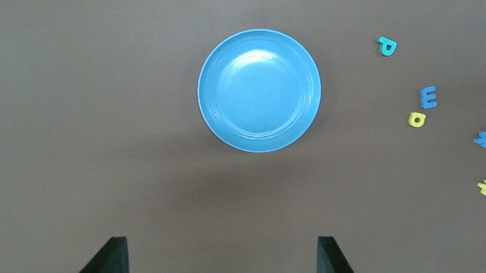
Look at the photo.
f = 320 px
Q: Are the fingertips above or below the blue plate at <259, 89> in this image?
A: below
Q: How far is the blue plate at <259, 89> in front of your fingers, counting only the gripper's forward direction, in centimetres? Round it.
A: 38
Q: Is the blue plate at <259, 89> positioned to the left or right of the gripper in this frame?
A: right
